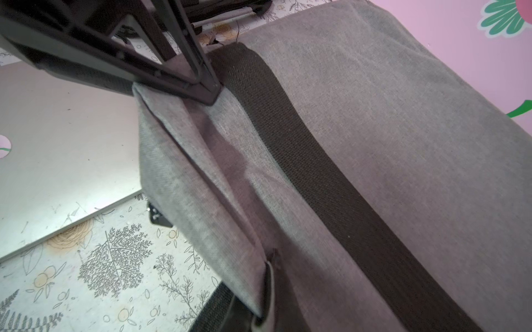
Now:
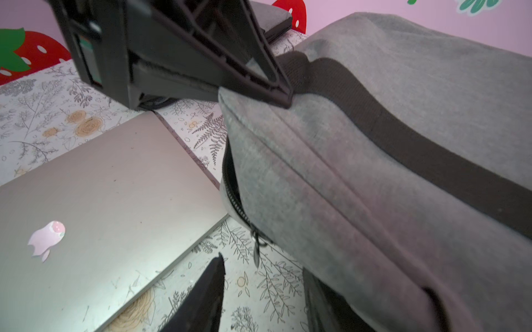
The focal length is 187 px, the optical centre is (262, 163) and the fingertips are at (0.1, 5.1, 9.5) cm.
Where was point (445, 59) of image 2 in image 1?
[412, 81]
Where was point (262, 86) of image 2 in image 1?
[176, 83]
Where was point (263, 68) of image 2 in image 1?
[188, 60]
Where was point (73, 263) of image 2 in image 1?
[17, 180]
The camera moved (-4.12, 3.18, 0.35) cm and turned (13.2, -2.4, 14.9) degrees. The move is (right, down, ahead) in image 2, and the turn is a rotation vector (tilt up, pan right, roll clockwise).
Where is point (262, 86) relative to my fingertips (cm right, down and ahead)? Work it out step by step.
Match in image 1: (176, 83)
Lens distortion: small
With the camera's turn undone = (176, 83) rotated by (-13.2, 2.4, -14.9) degrees = (179, 152)
Shift in x = 179 - 262 = -83 px
Pixels from centre = 179 - 262 = -83 px
Depth = (focal length × move right - pixels from centre × move ahead) / shift = (187 × (-4.12) - (-83) × 0.35) / (-83) = (-770.44 - (-29.05)) / (-83) = -741.39 / (-83) = 8.9 cm
Right of the camera ≈ 0.0 cm
Down from the camera ≈ -3.4 cm
Offset = (right, down, depth) - fingertips = (0.0, -3.4, 8.9) - (0.1, 5.1, 9.5) = (-0.1, -8.5, -0.6) cm
Between the fingers? no
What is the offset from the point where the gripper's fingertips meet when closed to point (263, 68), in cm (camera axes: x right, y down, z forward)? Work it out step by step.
Match in image 1: (188, 60)
Lens distortion: small
With the camera's turn undone = (188, 60) rotated by (-13.2, 2.4, -14.9) degrees = (186, 130)
Shift in x = 186 - 263 = -77 px
Pixels from centre = 186 - 262 = -76 px
Depth = (focal length × move right - pixels from centre × move ahead) / shift = (187 × (-4.12) - (-76) × 0.35) / (-77) = (-770.44 - (-26.6)) / (-77) = -743.84 / (-77) = 9.7 cm
Right of the camera ≈ 0.0 cm
Down from the camera ≈ -4.6 cm
Offset = (right, down, depth) - fingertips = (0.0, -4.6, 9.7) - (0.1, 5.1, 9.5) = (-0.1, -9.7, 0.2) cm
Between the fingers? no
